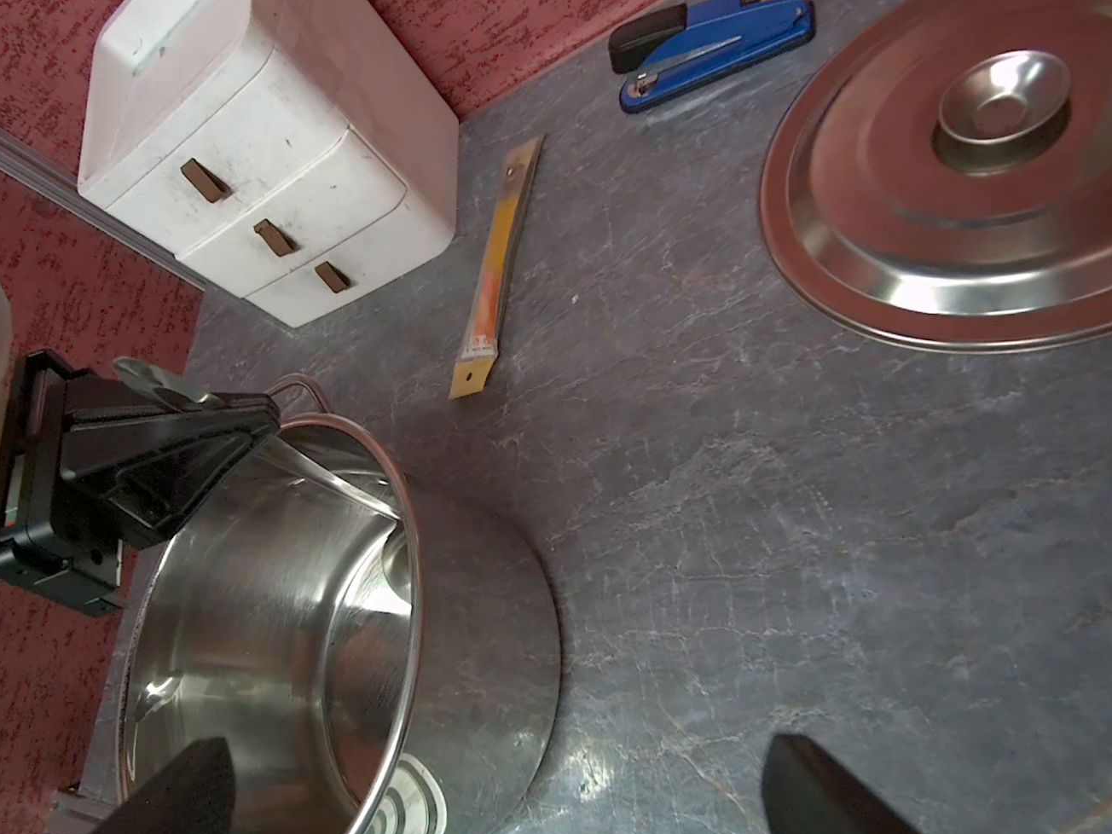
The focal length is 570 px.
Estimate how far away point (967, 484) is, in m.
0.305
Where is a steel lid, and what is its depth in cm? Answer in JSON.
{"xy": [1099, 237], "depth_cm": 29.6}
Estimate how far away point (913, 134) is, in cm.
35.9
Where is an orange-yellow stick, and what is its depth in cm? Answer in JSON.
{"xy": [500, 263], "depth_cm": 53.7}
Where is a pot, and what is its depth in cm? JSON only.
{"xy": [302, 608], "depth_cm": 49.4}
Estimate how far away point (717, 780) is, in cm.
32.7
